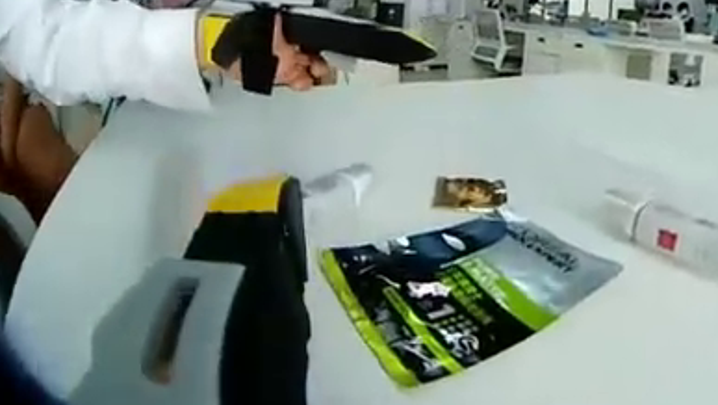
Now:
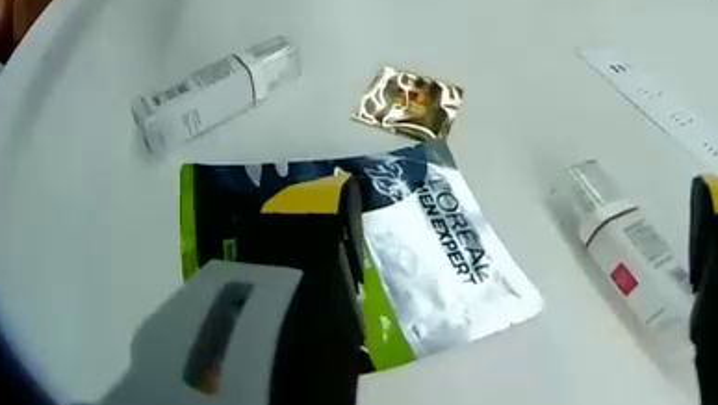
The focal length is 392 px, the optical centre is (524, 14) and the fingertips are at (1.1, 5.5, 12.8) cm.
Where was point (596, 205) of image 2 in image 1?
[630, 207]
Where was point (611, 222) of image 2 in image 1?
[642, 210]
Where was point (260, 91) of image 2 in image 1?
[357, 199]
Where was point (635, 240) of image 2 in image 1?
[662, 212]
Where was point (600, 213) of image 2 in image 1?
[634, 209]
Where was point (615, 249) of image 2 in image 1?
[652, 223]
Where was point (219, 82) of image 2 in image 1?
[332, 191]
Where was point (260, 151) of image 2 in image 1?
[375, 235]
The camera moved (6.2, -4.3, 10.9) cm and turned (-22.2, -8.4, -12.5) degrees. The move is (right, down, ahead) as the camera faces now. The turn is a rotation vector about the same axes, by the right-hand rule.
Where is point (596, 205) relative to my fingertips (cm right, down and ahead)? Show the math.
Match in image 1: (630, 207)
Lens distortion: too large to triangulate
Depth by eye ≈ 18.4 cm
Right of the camera ≈ 3.8 cm
Down from the camera ≈ 9.9 cm
Offset = (right, down, depth) - fingertips = (3.8, 9.9, 18.4) - (1.1, 5.5, 12.8) = (2.7, 4.4, 5.6) cm
Would the fingertips close on that exact spot? no
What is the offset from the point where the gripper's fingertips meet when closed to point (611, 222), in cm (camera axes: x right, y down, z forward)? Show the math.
Match in image 1: (642, 210)
Lens distortion: too large to triangulate
Depth by eye ≈ 17.2 cm
Right of the camera ≈ 4.3 cm
Down from the camera ≈ 10.3 cm
Offset = (right, down, depth) - fingertips = (4.3, 10.3, 17.2) - (1.1, 5.5, 12.8) = (3.2, 4.8, 4.4) cm
Would the fingertips close on that exact spot? no
